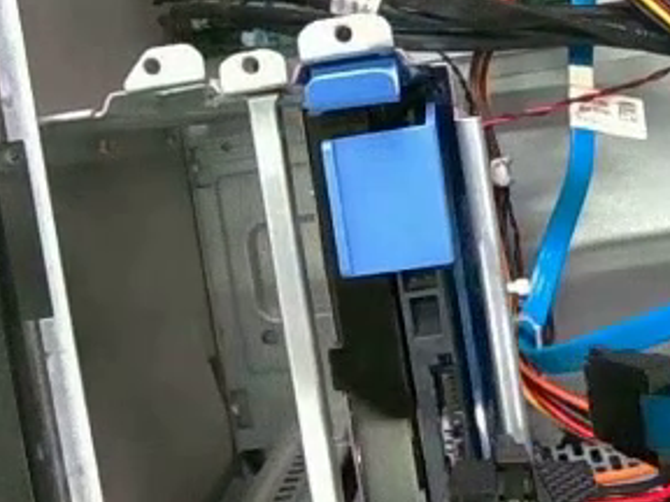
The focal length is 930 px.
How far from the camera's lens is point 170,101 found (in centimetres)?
19.0

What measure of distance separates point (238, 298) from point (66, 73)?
0.128 m

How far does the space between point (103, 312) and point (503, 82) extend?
0.154 m

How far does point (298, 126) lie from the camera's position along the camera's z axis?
0.593 ft

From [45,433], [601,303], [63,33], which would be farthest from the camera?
[601,303]

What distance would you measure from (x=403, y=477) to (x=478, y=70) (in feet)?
0.388

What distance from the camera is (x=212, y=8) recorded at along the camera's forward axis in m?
0.262

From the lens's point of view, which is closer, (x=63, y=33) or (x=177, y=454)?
(x=63, y=33)

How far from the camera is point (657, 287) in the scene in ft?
1.057

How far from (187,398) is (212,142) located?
91 mm

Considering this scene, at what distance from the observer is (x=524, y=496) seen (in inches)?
5.73

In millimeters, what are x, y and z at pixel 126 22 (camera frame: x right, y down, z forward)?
(-61, -68, 275)

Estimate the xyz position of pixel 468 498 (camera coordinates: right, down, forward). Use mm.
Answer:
(21, 38, 144)

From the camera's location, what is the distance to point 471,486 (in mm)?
148

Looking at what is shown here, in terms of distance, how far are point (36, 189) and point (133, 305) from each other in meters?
0.096

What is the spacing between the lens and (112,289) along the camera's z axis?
0.249 m

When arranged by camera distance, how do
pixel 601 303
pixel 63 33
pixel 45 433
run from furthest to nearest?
pixel 601 303
pixel 63 33
pixel 45 433

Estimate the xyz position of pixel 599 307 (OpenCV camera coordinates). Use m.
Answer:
(0.095, 0.021, 0.326)

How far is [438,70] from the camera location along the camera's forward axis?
0.178 m

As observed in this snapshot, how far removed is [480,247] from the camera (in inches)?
7.14

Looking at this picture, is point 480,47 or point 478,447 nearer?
point 478,447

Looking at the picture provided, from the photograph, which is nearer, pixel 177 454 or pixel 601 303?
pixel 177 454

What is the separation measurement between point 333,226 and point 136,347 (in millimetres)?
105
